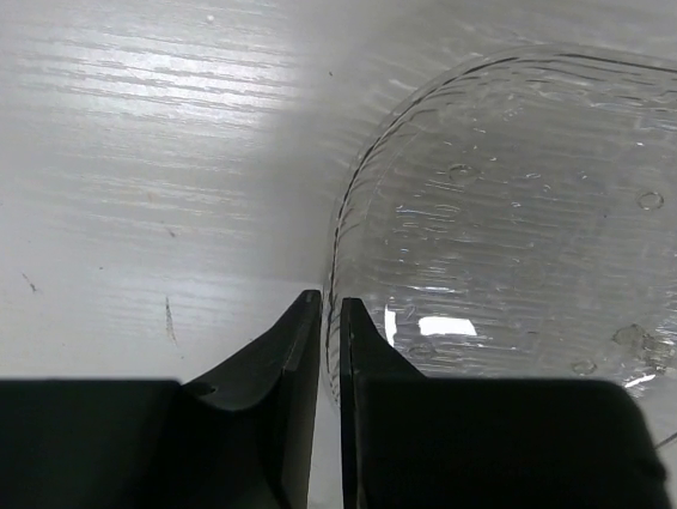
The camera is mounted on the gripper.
Tell me the distance between the camera and the point at x=665, y=205. Use a full sentence.
=> Relative to the camera, the point at x=665, y=205 sits at a depth of 14.8 centimetres.
i need the depth for the point at x=249, y=244
Use a full sentence.
=> The range from the camera to the point at x=249, y=244 is 15.3 centimetres.
The point at x=439, y=373 is how far from the camera? Tell me briefly.
=> The depth at the point at x=439, y=373 is 17.4 centimetres.
closer one? the point at x=462, y=498 / the point at x=157, y=104
Use a full sentence.
=> Of the point at x=157, y=104 and the point at x=462, y=498, the one nearer the lens is the point at x=462, y=498.
